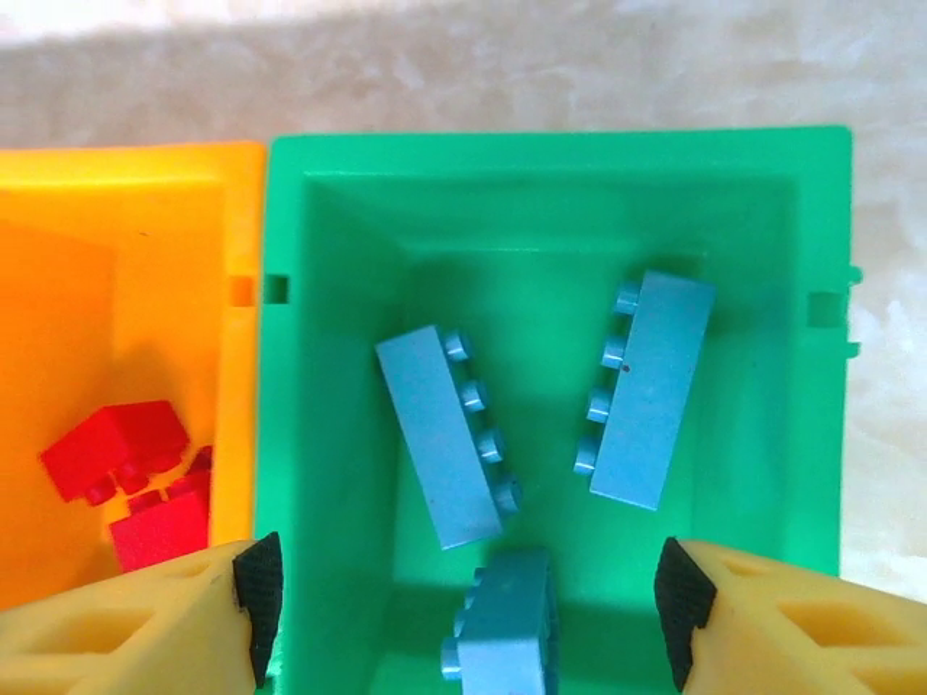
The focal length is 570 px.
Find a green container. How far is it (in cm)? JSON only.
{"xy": [500, 238], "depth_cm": 17.5}
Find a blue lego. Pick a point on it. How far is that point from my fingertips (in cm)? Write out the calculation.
Where the fingertips would meet: pixel (467, 568), depth ≈ 9.3 cm
Blue lego: pixel (668, 307), depth ≈ 15.3 cm
Ahead = object depth - fingertip depth = 15.3 - 9.3 = 6.0 cm
Right of the fingertips ≈ 5.5 cm
Down from the fingertips ≈ -4.8 cm
Total distance = sqrt(ahead^2 + right^2 + down^2) = sqrt(6.0^2 + 5.5^2 + (-4.8)^2) = 9.4 cm
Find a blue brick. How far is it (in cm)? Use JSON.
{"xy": [500, 652], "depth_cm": 12.9}
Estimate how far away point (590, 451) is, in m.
0.160
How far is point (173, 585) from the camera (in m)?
0.073
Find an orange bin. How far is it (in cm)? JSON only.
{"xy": [131, 246], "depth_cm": 21.6}
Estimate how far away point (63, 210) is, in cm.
15.9
